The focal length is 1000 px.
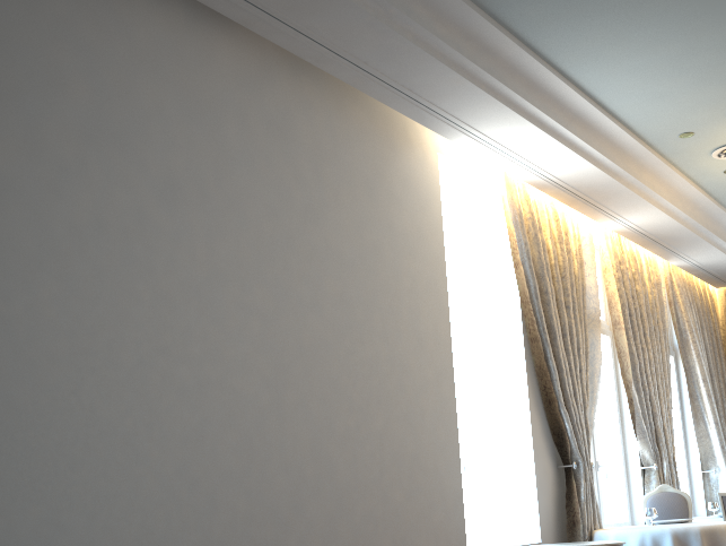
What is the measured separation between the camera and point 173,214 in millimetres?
5693

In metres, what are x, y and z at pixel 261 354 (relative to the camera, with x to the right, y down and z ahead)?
(-0.62, 0.50, 6.10)

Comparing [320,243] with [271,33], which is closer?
[271,33]

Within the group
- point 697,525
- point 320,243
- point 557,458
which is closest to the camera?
point 320,243

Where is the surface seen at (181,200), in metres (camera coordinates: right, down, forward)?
(-1.03, -0.41, 5.76)

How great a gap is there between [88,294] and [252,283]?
4.23 ft

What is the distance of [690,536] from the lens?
8.49 metres

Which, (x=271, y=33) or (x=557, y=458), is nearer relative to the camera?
(x=271, y=33)

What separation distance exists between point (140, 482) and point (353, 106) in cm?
349

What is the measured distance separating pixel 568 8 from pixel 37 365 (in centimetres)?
414

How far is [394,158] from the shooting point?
25.8ft

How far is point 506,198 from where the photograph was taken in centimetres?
928

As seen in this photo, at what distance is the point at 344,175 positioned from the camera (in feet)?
23.7

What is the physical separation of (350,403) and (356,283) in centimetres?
87

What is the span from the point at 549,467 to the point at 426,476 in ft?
7.35

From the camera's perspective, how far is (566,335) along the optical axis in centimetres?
965

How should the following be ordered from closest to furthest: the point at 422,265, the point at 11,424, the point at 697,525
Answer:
1. the point at 11,424
2. the point at 422,265
3. the point at 697,525

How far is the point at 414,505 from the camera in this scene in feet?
23.6

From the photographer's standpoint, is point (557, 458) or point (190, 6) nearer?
point (190, 6)

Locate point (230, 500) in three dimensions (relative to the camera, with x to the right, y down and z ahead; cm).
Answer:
(-75, 129, 564)

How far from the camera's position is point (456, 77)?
7.07 m

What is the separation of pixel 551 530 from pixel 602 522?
1.69m

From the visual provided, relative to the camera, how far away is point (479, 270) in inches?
380
